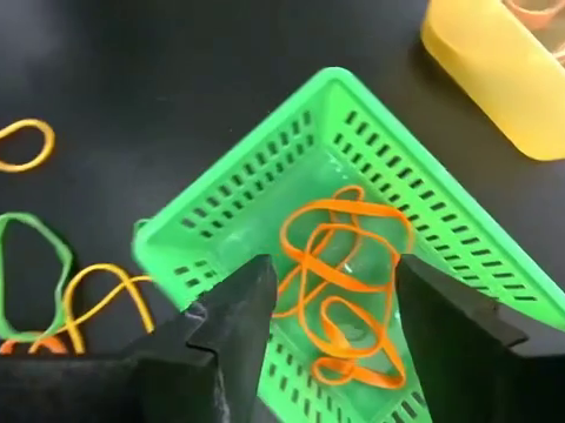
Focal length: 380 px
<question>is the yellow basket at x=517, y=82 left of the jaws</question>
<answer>nope</answer>
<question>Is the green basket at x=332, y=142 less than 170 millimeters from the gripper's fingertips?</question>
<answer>yep</answer>
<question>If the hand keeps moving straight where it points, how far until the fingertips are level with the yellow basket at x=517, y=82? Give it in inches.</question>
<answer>Around 3.6 inches forward.</answer>
